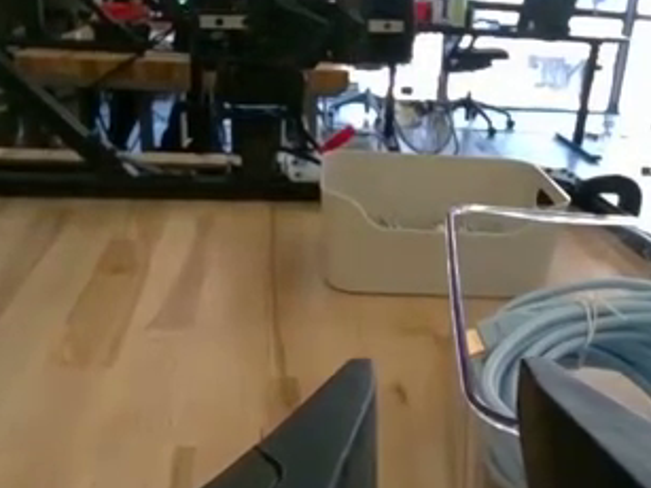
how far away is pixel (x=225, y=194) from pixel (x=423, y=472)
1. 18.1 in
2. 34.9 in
1.
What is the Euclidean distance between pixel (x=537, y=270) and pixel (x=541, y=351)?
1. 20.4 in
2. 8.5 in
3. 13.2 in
2.
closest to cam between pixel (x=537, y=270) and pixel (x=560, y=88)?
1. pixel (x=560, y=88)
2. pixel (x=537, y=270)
2.
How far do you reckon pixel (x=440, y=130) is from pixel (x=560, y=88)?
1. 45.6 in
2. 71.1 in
1.
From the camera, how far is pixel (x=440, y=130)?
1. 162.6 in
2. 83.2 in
1.
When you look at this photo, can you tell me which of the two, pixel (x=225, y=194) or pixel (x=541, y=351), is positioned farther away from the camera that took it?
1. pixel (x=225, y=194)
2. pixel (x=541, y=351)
1.
